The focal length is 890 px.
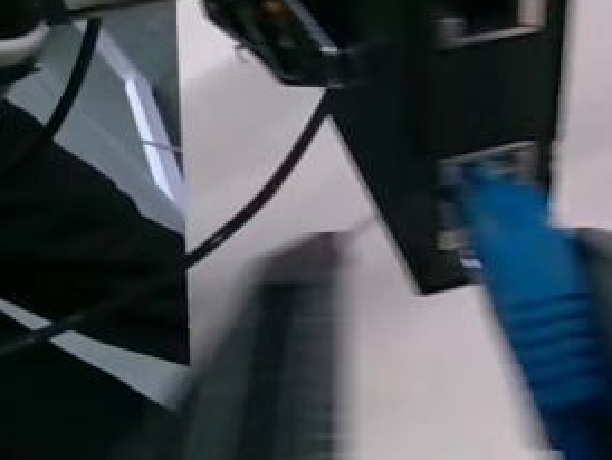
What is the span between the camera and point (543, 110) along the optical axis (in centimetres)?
10.4

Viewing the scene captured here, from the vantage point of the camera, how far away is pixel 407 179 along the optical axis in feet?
0.365

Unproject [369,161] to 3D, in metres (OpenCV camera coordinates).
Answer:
(0.009, -0.009, 0.121)

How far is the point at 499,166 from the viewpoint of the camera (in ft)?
0.354

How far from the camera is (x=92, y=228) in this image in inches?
36.14

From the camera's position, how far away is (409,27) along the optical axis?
0.313ft

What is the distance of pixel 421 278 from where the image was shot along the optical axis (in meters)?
0.122

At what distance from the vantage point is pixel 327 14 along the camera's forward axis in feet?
0.373

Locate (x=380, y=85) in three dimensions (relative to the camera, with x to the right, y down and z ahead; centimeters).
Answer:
(0.9, -1.8, 10.9)

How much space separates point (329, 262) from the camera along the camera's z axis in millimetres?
92

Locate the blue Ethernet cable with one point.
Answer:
[537,289]
